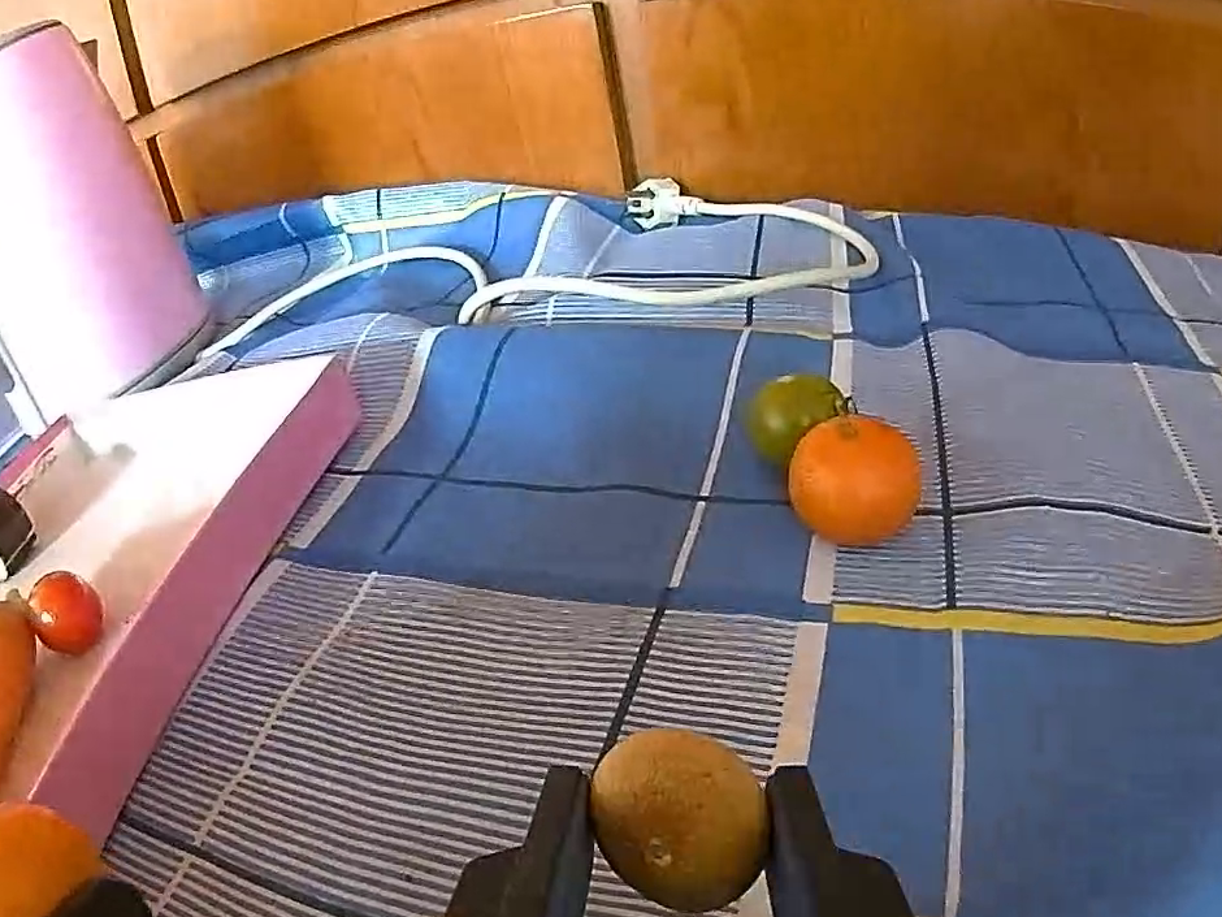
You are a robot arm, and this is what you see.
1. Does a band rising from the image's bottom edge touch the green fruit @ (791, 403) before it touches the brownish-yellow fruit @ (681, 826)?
no
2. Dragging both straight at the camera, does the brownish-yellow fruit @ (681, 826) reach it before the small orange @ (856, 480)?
yes
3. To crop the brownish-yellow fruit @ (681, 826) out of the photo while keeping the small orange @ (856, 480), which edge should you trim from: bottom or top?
bottom
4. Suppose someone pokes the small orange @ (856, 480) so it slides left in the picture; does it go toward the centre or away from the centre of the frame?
toward the centre
